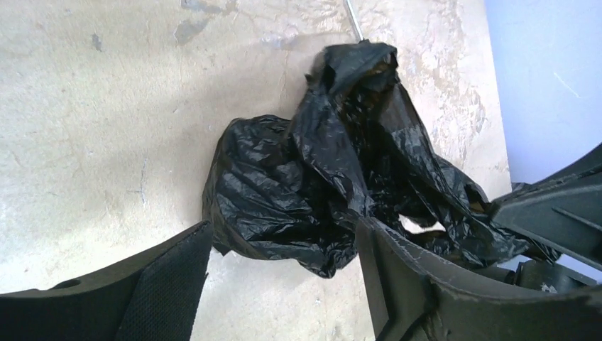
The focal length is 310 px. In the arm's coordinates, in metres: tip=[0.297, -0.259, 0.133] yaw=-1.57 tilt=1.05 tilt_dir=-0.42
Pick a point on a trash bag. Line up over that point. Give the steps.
Trash bag: at (324, 168)
Spot straight below the gripper: (230, 214)
Offset right in the image ≈ 0.037 m
Offset up in the image ≈ 0.030 m
Image right, in the arm's axes = (cos(yaw), sin(yaw)) = (cos(-1.57), sin(-1.57)) = (0.001, -1.000)
Image up, in the arm's axes = (-sin(yaw), cos(yaw)) = (1.000, 0.001)
Move = offset right × image right + offset up × image up = 0.037 × (0.001, -1.000) + 0.030 × (1.000, 0.001) = (0.030, -0.037) m
New position = tip + move = (0.297, -0.259) + (0.030, -0.037) = (0.327, -0.296) m
Length of the move = √(0.030² + (-0.037)²) = 0.048 m
Lined up already (within 0.02 m)? 0.048 ≥ 0.02, so no
